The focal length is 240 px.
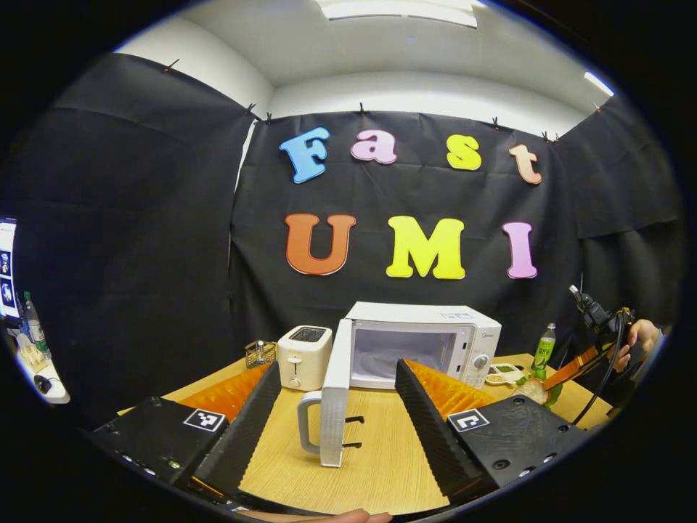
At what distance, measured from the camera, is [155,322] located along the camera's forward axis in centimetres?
59.9

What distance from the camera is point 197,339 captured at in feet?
2.46

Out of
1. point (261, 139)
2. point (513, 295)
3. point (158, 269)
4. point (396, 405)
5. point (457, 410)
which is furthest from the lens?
point (261, 139)

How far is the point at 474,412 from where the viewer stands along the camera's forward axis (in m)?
0.06

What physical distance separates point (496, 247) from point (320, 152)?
36.91 inches

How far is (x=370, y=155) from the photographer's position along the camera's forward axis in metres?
0.99

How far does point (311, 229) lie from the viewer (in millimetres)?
961

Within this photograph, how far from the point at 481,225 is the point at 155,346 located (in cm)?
142.7

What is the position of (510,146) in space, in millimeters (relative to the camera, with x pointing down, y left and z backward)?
(-706, -872, -876)

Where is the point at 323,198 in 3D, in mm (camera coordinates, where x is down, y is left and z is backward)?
(-313, 109, -982)

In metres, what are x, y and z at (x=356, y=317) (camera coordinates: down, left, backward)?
(0.147, -0.018, -0.521)

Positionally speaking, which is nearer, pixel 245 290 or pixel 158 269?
pixel 158 269

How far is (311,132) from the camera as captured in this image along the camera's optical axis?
3.322 ft

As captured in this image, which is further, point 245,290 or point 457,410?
point 245,290

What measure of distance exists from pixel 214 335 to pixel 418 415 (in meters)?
0.99

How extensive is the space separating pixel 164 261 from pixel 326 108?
3.907 ft

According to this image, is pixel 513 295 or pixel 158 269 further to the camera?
pixel 513 295

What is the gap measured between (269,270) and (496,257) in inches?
38.01

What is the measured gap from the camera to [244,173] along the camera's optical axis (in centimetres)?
96.1

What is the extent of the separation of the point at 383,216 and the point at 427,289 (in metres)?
0.39

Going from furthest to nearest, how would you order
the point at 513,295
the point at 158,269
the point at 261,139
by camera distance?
the point at 261,139 → the point at 513,295 → the point at 158,269

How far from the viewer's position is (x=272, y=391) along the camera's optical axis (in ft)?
0.39

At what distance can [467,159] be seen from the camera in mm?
923
